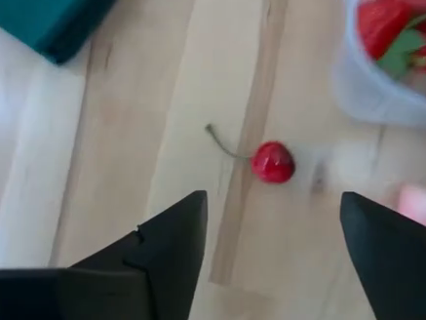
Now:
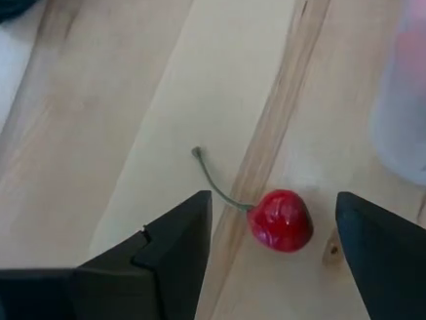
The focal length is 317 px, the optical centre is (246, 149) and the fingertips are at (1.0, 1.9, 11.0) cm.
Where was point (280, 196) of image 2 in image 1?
[269, 146]
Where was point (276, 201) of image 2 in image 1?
[266, 150]
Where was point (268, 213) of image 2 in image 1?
[262, 159]
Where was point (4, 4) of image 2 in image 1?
[64, 51]
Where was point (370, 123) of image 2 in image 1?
[331, 84]
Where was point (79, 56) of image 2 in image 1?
[117, 76]
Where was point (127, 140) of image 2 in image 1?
[159, 129]
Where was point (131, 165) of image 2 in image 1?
[165, 145]
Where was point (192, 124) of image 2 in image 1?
[202, 109]
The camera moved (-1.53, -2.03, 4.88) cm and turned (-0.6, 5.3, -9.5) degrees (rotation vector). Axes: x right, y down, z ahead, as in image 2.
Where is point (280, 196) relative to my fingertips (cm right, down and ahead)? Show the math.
Match in image 1: (269, 146)
Lens distortion: small
Corrected for the turn = (269, 146) rotated by (0.6, -5.3, 9.5) degrees = (240, 144)
Shift in y = 144 - 196 = -52 px
Pixels from centre = 144 - 149 = -5 px
Depth = (focal length * move down - pixels from centre * move ahead) / shift = (317 * (-2.03) - (-5) * 4.88) / (-52) = (-643.51 - (-24.4)) / (-52) = -619.11 / (-52) = 11.9 cm
Right of the camera = (x - centre x) * depth / focal length = (280 - 246) * 11.9 / 317 = 1.3 cm
Down from the camera = (y - centre y) * depth / focal length = (196 - 149) * 11.9 / 317 = 1.8 cm
From the fingertips = (right, down, depth) - fingertips = (1.3, 1.8, 11.9) - (1.0, 1.9, 11.0) = (0.3, -0.1, 0.9) cm
Between the fingers? maybe
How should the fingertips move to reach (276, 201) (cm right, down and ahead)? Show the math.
Match in image 1: (266, 150)
Lens distortion: small
Corrected for the turn = (266, 150) rotated by (0.6, -5.3, 9.5) degrees = (237, 148)
Shift in y = 148 - 201 = -53 px
Pixels from centre = 148 - 149 = -1 px
Depth = (focal length * move down - pixels from centre * move ahead) / shift = (317 * (-2.03) - (-1) * 4.88) / (-53) = (-643.51 - (-4.88)) / (-53) = -638.63 / (-53) = 12.0 cm
Right of the camera = (x - centre x) * depth / focal length = (276 - 246) * 12.0 / 317 = 1.1 cm
Down from the camera = (y - centre y) * depth / focal length = (201 - 149) * 12.0 / 317 = 2.0 cm
From the fingertips = (right, down, depth) - fingertips = (1.1, 2.0, 12.0) - (1.0, 1.9, 11.0) = (0.1, 0.1, 1.0) cm
Between the fingers? maybe
